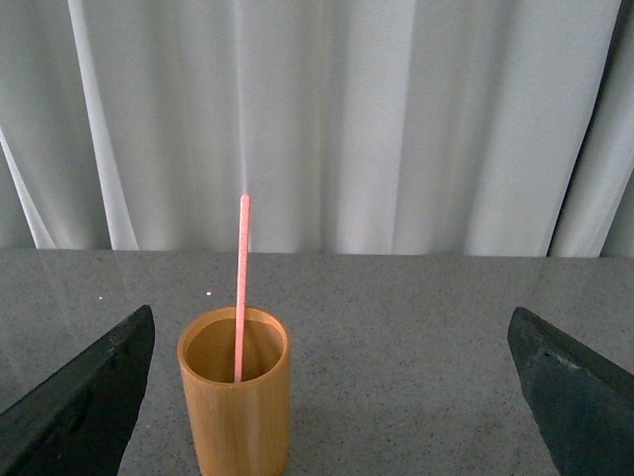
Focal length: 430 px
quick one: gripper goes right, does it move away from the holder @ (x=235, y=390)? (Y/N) Y.
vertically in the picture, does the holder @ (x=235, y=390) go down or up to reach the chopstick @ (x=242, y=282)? Up.
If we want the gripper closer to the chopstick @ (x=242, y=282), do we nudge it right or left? Left.
